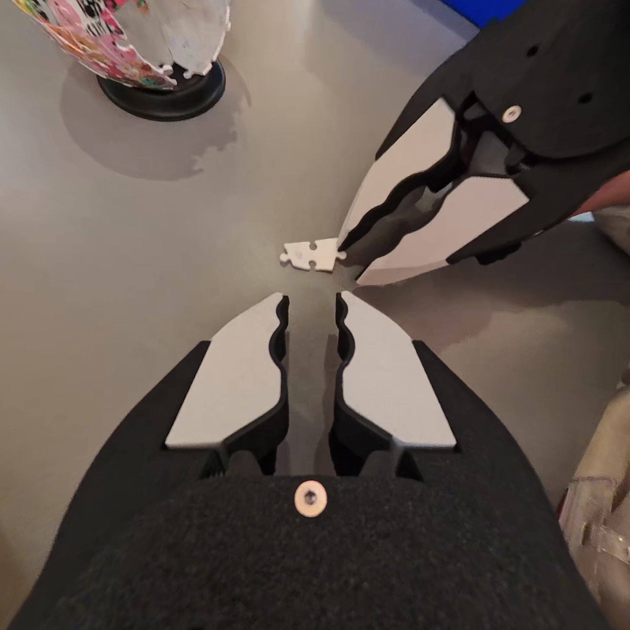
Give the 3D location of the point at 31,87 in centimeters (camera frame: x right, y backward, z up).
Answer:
(-20.0, -18.7, 16.1)

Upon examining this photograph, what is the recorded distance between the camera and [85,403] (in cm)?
14.4

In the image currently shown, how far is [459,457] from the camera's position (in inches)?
2.34

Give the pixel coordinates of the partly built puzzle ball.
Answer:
[129, 41]

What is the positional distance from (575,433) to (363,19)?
402 millimetres

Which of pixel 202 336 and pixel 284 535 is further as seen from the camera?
pixel 202 336

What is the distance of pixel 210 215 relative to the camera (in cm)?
18.3

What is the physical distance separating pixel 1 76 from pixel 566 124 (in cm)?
34.2

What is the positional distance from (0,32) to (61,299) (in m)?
0.218

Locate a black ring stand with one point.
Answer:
(163, 98)

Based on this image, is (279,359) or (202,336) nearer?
(279,359)

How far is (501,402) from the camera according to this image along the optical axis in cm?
18.0

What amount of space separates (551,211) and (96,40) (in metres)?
0.233

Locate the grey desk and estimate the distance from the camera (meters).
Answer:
(136, 272), 0.166 meters

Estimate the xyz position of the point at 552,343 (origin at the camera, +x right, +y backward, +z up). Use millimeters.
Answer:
(178, -198, -21)

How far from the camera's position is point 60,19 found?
0.421 feet

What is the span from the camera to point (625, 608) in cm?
13.7

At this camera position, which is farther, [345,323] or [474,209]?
[474,209]

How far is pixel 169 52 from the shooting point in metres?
0.194

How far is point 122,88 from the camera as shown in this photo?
188 mm
